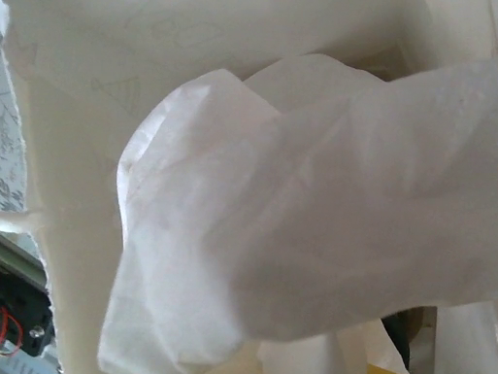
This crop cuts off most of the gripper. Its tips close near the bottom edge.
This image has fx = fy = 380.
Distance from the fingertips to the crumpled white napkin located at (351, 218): 2 inches.
